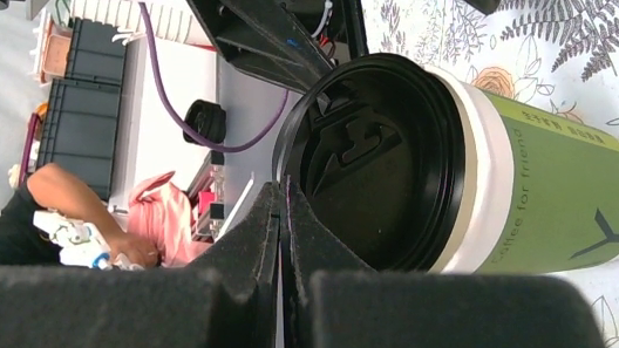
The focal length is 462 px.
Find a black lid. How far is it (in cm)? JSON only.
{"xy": [379, 162], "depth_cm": 16.6}
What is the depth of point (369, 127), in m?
0.166
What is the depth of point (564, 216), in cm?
16.3
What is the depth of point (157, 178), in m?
1.167
